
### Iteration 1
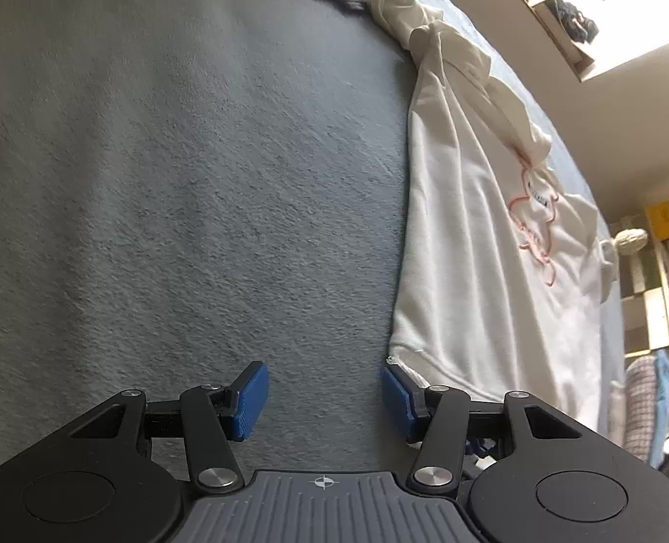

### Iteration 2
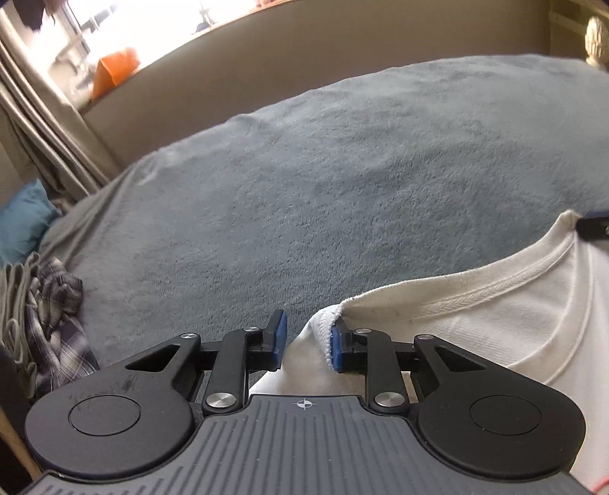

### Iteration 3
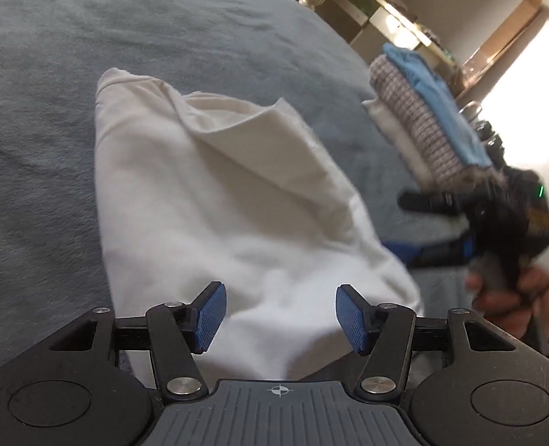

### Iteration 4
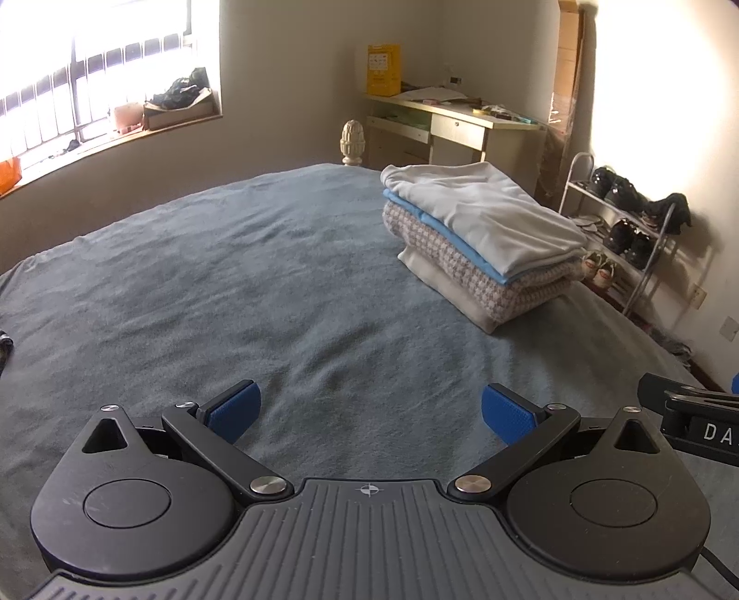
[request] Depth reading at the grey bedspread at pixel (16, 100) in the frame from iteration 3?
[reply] approx. 0.205 meters
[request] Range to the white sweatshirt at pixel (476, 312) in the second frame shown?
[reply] approx. 0.146 meters
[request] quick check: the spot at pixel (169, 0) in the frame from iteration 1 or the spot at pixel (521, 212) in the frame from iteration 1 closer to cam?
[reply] the spot at pixel (169, 0) in the frame from iteration 1
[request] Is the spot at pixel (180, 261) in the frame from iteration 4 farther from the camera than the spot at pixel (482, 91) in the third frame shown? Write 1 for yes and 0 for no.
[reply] 0
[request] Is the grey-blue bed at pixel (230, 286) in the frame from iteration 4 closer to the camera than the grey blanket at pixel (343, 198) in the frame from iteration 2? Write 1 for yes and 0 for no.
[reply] 0
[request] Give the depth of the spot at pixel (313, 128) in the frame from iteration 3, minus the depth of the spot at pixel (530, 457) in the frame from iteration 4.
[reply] 0.365 meters
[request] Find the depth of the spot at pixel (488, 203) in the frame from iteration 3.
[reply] approx. 0.220 meters
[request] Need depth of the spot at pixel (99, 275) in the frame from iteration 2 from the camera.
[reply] approx. 0.289 meters
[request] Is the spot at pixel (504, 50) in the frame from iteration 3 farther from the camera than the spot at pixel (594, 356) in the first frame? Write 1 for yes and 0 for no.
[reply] 1
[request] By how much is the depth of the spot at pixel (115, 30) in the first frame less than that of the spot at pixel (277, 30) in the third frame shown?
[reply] 0.439 meters
